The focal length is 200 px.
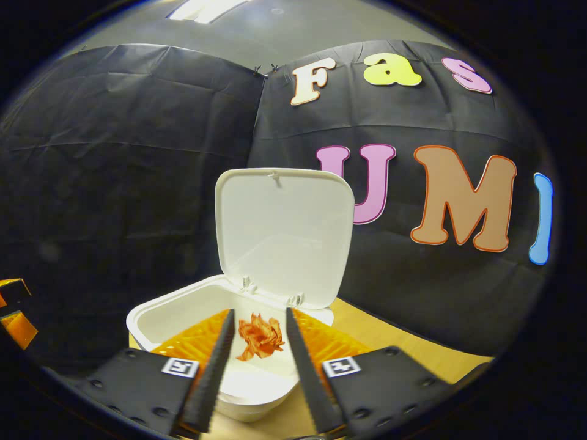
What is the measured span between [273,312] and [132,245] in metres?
0.823

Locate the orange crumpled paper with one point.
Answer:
[260,337]

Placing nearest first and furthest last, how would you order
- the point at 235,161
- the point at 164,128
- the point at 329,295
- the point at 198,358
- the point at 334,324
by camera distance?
the point at 198,358 → the point at 329,295 → the point at 334,324 → the point at 164,128 → the point at 235,161

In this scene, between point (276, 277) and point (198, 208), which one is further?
point (198, 208)

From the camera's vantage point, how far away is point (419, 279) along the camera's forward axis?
49.3 cm

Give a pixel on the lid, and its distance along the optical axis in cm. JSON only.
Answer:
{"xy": [285, 234], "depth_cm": 24.6}

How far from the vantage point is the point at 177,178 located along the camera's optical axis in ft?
2.624

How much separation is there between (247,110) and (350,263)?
106.9 centimetres

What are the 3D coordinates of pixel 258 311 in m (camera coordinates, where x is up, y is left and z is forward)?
(-0.149, 0.046, 0.258)

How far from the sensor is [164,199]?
0.773 metres

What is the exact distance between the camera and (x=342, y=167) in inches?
26.84

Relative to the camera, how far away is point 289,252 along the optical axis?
0.248m

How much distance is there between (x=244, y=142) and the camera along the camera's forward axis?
1.030 metres

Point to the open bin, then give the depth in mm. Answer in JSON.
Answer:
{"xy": [177, 315], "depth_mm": 214}

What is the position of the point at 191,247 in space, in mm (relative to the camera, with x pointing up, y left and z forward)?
(-140, 480, 859)

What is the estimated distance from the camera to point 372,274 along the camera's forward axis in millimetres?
609

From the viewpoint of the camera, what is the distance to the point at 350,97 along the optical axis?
639 mm

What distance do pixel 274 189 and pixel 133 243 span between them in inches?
32.92

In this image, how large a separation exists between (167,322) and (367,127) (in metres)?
0.792

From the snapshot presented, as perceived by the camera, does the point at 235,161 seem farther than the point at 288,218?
Yes
